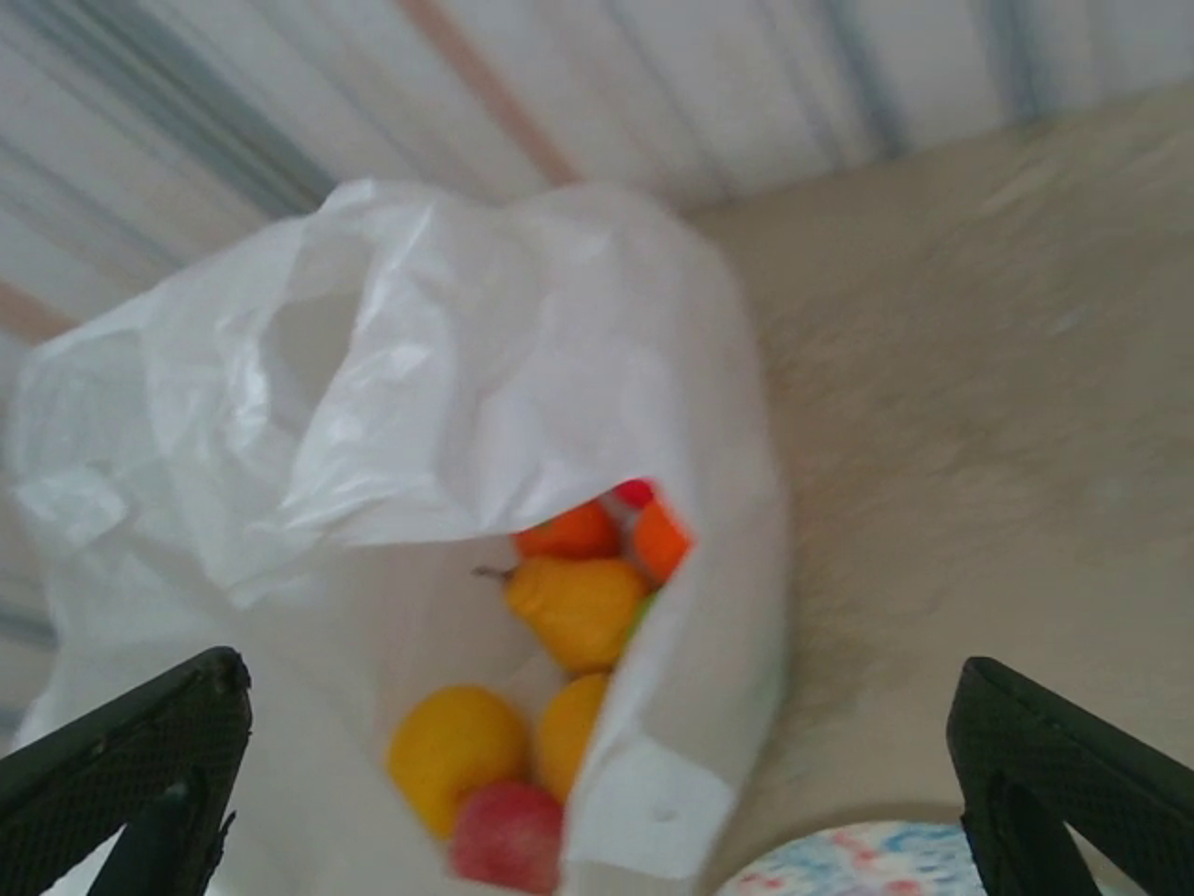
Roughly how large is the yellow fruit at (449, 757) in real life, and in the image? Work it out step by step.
Physical size: about 7.1 cm
Edge pixels: (403, 794), (512, 709)
Apparent size = sqrt((512 - 403)^2 + (794 - 709)^2) = 138 px
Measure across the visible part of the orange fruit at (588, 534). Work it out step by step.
Physical size: about 4.8 cm
Edge pixels: (542, 555), (614, 523)
Apparent size = sqrt((614 - 542)^2 + (555 - 523)^2) = 79 px
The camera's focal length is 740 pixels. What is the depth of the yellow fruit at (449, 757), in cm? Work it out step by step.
Depth = focal length * physical size / apparent size = 740 * 7.1 / 138 = 38.1 cm
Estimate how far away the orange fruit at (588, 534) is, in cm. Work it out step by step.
Depth = focal length * physical size / apparent size = 740 * 4.8 / 79 = 45.0 cm
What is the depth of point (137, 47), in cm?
66.6
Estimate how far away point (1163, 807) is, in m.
0.06
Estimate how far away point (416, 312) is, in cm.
23.4
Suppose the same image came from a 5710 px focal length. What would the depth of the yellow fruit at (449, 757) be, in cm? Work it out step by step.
Depth = focal length * physical size / apparent size = 5710 * 7.1 / 138 = 293.8 cm
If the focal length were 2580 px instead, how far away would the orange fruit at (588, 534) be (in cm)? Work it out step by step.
Depth = focal length * physical size / apparent size = 2580 * 4.8 / 79 = 156.8 cm
